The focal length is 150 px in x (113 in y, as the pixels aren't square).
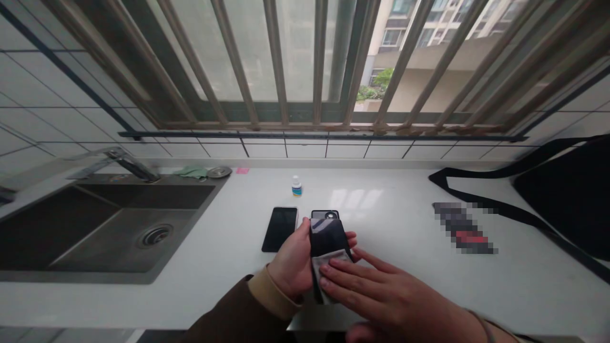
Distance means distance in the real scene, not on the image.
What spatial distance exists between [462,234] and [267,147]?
651 mm

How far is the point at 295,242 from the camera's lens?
0.259 m

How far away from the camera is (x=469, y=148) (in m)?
0.598

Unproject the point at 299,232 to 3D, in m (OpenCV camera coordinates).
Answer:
(-0.019, 0.146, 0.279)

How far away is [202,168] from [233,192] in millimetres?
210

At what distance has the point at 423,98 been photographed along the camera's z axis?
435 mm

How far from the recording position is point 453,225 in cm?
38.9

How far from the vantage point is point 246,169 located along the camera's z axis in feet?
1.972

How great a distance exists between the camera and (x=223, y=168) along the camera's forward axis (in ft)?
1.922

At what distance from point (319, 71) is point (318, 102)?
90mm

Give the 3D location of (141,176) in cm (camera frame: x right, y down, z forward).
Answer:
(-55.2, 1.8, 50.1)

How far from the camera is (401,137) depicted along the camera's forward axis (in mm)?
516

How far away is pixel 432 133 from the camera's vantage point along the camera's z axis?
503 mm

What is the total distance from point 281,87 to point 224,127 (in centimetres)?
24.5

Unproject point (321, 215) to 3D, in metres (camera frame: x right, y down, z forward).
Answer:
(0.033, 0.164, 0.430)

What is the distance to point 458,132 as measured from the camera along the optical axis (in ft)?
1.644

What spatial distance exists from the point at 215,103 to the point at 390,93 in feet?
1.621
